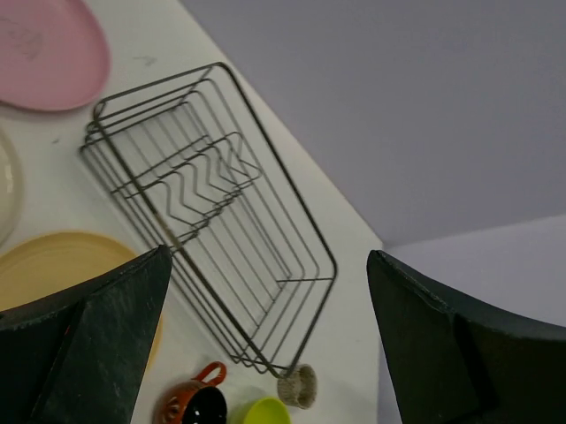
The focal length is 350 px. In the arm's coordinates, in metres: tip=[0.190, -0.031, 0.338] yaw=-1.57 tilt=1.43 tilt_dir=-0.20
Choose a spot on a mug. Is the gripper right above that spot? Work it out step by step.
Mug: at (195, 402)
Spot straight below the gripper: (2, 318)
Gap right in the image ≈ 0.214 m
Gap up in the image ≈ -0.077 m
Image right, in the arm's axes = (cos(yaw), sin(yaw)) = (cos(-1.57), sin(-1.57)) = (0.001, -1.000)
Image up, in the arm's axes = (-sin(yaw), cos(yaw)) = (1.000, 0.001)
Move = gap right × image right + gap up × image up = 0.214 × (0.001, -1.000) + (-0.077) × (1.000, 0.001) = (-0.077, -0.214) m
New position = tip + move = (0.190, -0.031) + (-0.077, -0.214) = (0.113, -0.245) m
Distance to move = √((-0.077)² + (-0.214)²) = 0.227 m
Lined up (within 0.02 m)? 0.227 ≥ 0.02, so no
